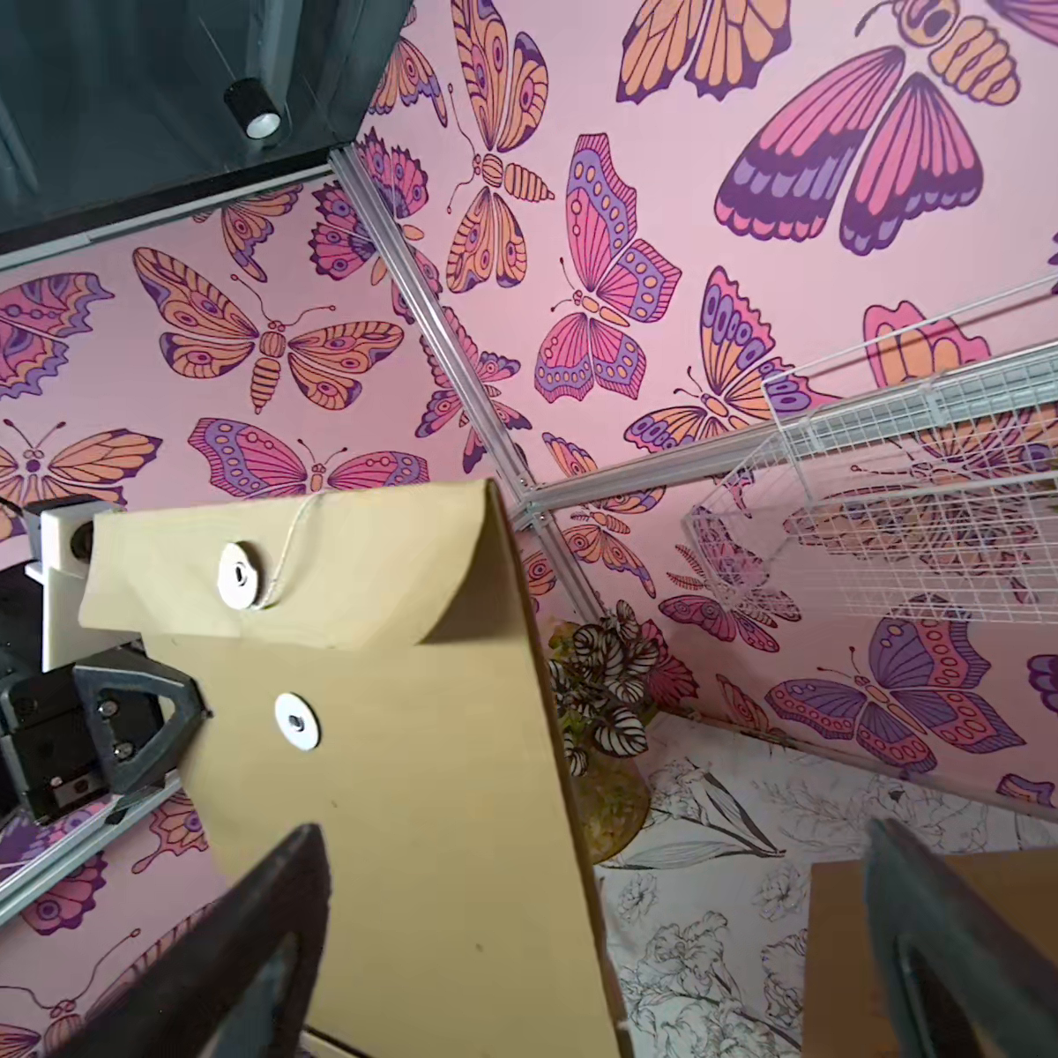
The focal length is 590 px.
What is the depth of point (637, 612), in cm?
94.7
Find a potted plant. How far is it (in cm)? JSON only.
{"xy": [603, 659], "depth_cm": 71.7}
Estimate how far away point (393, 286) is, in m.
0.897
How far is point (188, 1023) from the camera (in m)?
0.065
